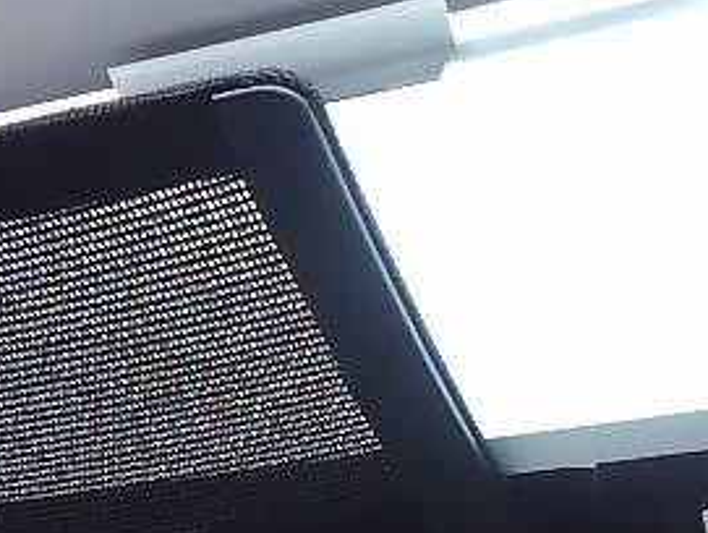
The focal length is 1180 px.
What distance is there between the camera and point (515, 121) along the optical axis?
0.97m

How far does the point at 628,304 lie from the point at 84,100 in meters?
0.86

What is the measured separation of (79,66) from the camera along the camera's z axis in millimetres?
1350

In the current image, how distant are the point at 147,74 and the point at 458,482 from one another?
2.803ft

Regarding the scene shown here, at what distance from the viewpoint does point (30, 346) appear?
1.778 ft

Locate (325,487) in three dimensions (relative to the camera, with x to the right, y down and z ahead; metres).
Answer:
(-0.014, 0.106, 0.576)

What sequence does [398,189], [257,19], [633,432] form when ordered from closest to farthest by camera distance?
[633,432] → [398,189] → [257,19]

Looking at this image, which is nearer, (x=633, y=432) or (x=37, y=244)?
(x=37, y=244)

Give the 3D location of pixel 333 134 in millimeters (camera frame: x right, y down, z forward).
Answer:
(-8, -50, 456)

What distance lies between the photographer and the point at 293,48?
3.971ft

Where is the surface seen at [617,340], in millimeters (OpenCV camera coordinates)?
(142, 40, 631)

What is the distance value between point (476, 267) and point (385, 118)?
340mm

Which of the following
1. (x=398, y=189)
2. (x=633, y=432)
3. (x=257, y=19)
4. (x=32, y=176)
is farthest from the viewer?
(x=257, y=19)

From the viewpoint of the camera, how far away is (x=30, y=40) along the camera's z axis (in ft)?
4.42

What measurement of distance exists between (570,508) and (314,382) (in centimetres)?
21.1

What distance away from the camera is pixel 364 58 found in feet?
3.92

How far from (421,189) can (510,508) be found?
379 millimetres

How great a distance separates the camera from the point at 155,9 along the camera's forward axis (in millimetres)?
1285

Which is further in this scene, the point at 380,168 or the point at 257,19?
the point at 257,19

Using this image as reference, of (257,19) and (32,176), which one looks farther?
(257,19)

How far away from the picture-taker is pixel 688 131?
0.84m

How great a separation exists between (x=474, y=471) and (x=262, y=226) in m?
0.17

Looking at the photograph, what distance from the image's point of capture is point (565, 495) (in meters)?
0.66
